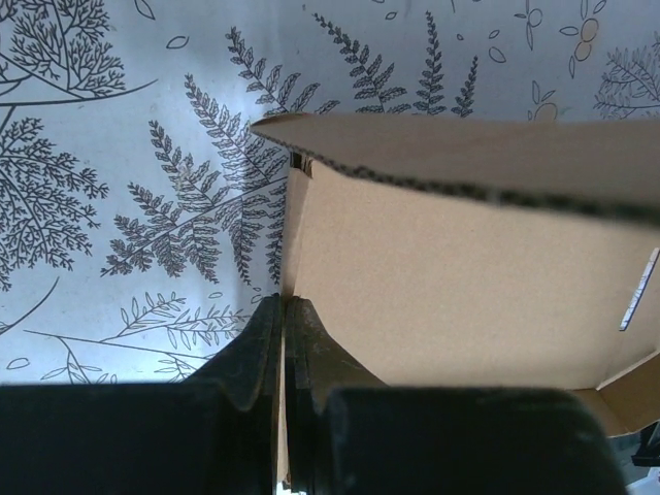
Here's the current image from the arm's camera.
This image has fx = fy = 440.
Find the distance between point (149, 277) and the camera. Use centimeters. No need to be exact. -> 15 centimeters
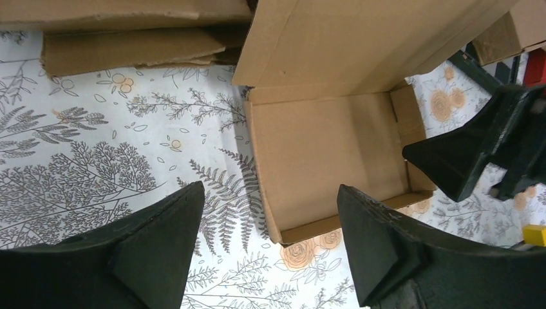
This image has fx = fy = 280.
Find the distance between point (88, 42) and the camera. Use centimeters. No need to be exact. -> 20 centimeters
